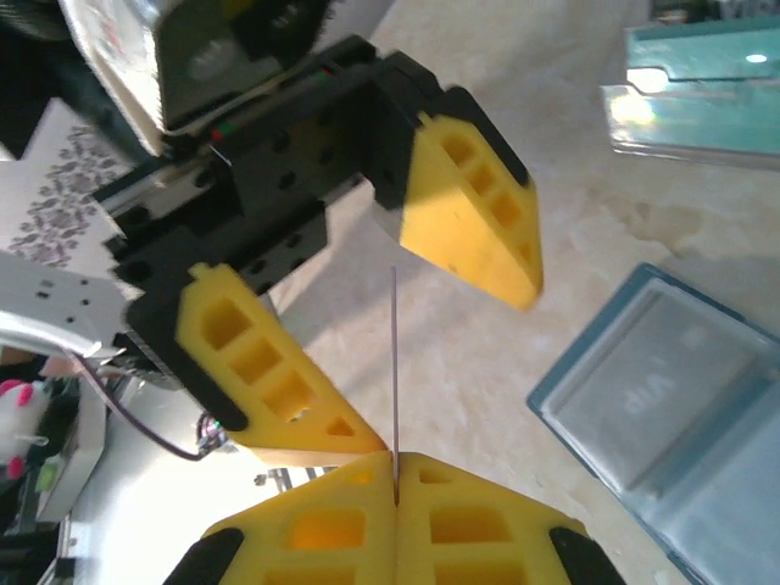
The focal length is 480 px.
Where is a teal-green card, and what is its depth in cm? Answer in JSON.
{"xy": [707, 85], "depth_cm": 23.9}
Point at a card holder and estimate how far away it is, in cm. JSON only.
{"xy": [683, 404], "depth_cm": 21.7}
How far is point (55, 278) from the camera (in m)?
0.389
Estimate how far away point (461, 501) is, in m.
0.071
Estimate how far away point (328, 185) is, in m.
0.170
